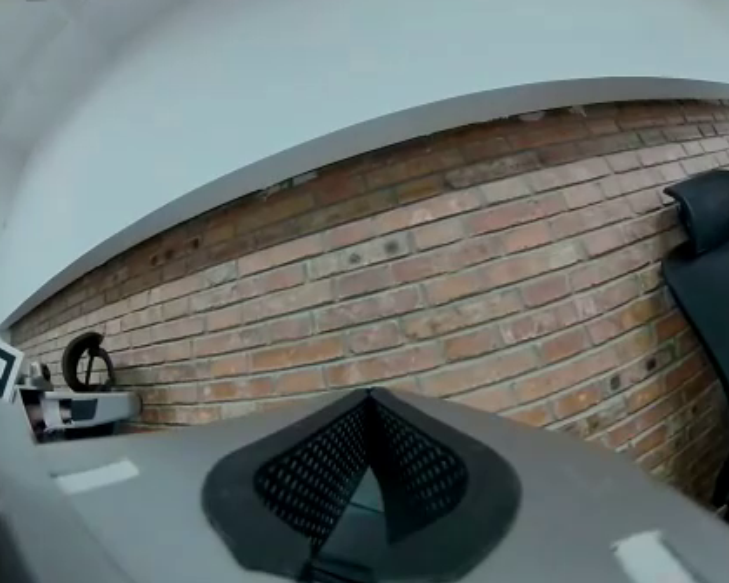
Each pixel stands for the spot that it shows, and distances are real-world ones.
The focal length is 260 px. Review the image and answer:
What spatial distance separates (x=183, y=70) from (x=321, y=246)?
2.937 ft

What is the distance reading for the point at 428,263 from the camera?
527 millimetres

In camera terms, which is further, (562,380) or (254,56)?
(254,56)

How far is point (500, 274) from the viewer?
49.2 centimetres

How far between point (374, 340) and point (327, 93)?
0.54 metres

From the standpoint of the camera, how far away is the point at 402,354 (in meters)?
0.52

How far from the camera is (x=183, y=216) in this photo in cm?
61.7

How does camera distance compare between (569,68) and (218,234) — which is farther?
(218,234)

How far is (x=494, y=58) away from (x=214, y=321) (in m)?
0.91

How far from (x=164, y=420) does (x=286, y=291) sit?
1.804 feet

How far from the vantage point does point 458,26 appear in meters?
0.43

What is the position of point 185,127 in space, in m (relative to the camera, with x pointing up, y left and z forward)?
(0.446, 0.513, 0.578)

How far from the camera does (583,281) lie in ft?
1.47

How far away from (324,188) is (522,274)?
486mm

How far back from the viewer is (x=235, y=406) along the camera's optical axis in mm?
582

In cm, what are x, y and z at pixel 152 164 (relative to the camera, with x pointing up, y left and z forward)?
(34.8, 61.8, 58.9)

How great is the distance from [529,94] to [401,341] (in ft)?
1.97

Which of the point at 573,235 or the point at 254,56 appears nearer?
the point at 573,235

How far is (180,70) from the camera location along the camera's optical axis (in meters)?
0.66

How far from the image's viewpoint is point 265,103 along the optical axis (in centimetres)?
51.7

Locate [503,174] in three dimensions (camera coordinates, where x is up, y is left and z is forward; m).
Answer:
(0.258, -0.314, 0.511)
